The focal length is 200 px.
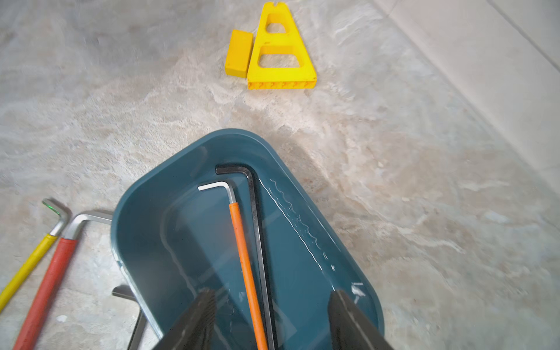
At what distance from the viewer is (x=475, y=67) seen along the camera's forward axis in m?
0.268

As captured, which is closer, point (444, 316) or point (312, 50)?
point (444, 316)

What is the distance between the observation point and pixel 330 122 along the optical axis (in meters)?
0.288

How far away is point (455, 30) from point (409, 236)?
0.264m

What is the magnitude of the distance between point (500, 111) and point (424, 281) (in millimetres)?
246

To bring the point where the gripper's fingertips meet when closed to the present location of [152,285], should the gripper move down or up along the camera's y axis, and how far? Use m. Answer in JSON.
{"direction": "down", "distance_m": 0.037}

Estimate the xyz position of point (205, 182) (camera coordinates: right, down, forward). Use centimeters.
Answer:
(-8.4, -0.2, 24.9)

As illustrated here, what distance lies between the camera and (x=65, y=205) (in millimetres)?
240

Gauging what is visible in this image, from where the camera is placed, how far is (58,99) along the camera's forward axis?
0.876 ft

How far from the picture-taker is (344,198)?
265 millimetres

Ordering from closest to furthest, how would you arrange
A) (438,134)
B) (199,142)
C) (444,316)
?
(199,142) → (444,316) → (438,134)

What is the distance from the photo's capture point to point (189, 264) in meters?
0.231

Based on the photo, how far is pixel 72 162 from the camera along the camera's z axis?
0.251 metres

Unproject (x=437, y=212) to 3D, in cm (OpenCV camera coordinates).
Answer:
(22.7, 3.6, 27.0)

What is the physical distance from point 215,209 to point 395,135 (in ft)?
0.901

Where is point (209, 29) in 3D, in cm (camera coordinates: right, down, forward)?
(-9.7, -22.4, 30.6)

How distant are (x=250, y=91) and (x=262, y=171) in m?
0.121

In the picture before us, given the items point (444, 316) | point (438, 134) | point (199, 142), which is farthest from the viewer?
point (438, 134)

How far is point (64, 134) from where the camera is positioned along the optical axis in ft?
0.845

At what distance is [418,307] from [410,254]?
59 mm

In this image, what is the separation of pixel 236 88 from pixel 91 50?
0.709 ft

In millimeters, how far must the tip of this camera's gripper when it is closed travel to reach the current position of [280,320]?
158

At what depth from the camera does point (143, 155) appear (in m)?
0.259

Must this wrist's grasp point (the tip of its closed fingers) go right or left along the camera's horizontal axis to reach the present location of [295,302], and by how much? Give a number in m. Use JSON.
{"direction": "right", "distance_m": 0.027}

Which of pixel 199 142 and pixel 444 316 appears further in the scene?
pixel 444 316

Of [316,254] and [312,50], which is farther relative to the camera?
[312,50]

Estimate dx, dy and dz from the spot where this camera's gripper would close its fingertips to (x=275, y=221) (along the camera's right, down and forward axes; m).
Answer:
(0.004, -0.007, 0.150)
